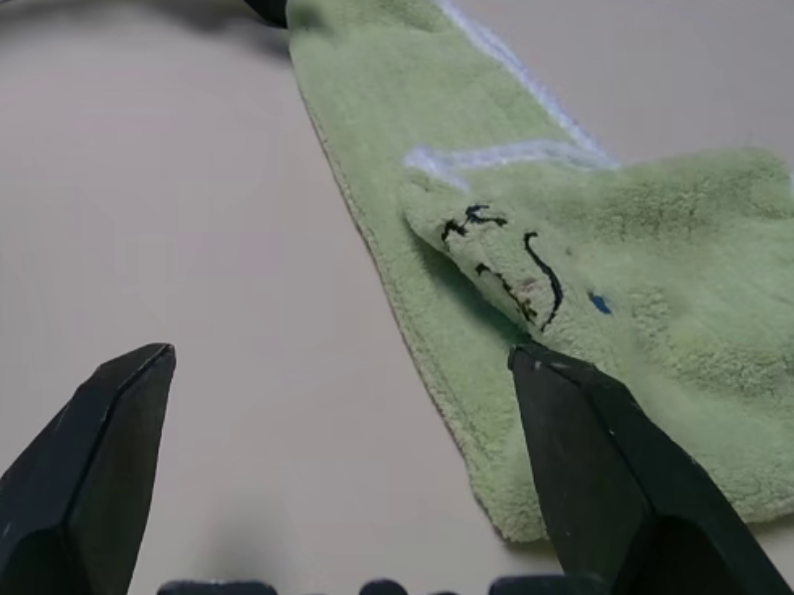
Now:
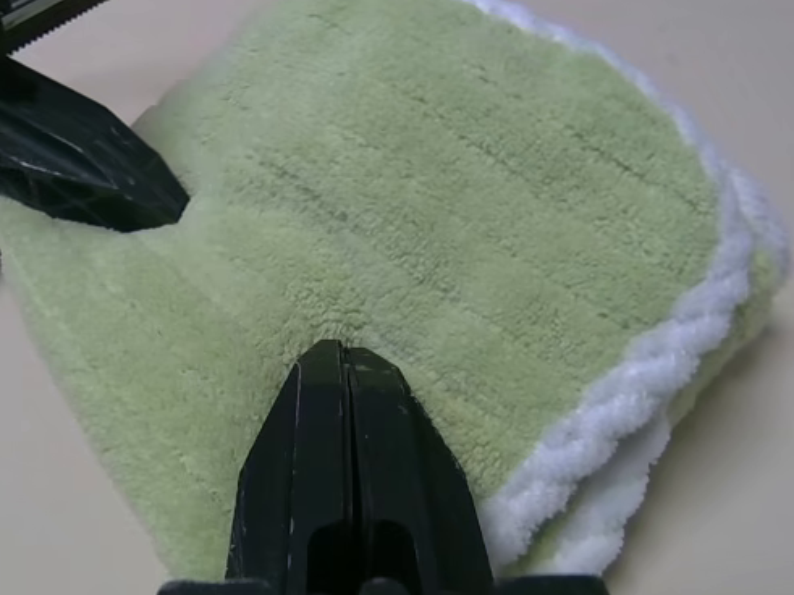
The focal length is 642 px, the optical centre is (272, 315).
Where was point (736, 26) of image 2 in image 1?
out of view
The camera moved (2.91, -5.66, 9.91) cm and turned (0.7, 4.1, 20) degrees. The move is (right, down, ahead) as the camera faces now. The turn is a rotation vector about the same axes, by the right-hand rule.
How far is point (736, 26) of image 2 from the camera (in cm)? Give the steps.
Same point in image 1: out of view, so can't triangulate
Depth ≈ 24.2 cm
